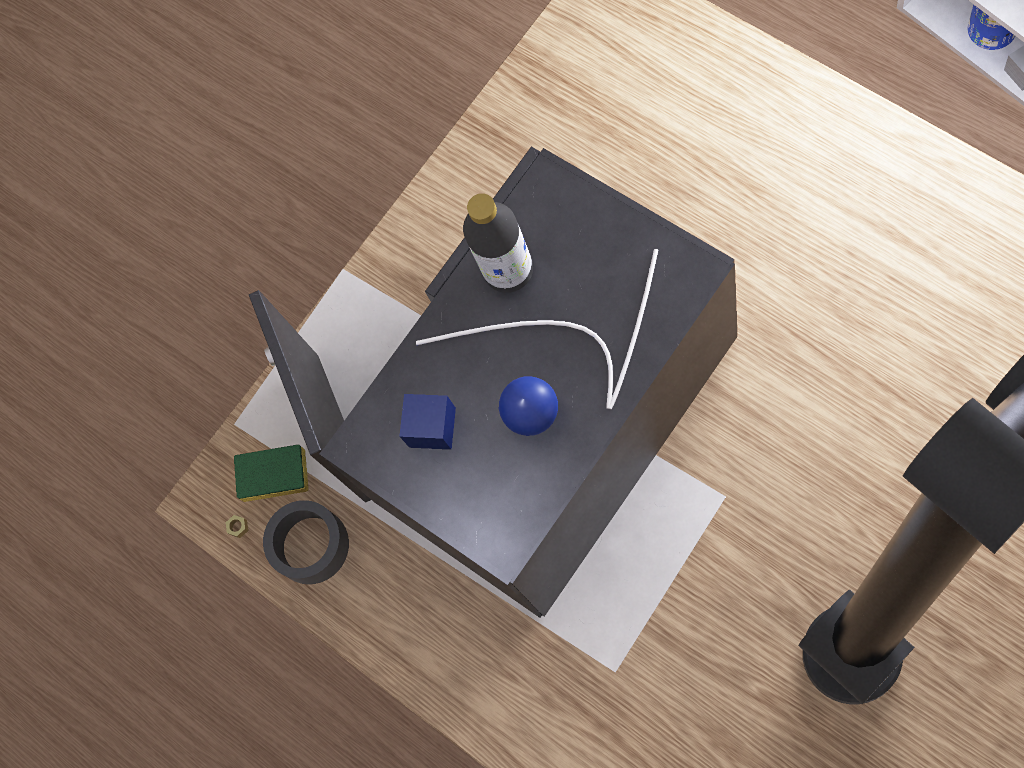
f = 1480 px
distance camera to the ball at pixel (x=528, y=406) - 5.3 feet
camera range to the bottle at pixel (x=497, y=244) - 5.3 feet
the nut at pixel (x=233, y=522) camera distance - 6.5 feet
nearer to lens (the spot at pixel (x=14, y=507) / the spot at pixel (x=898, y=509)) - the spot at pixel (x=898, y=509)
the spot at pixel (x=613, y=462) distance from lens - 5.7 feet
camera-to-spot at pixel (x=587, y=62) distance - 6.9 feet
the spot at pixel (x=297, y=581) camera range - 6.3 feet
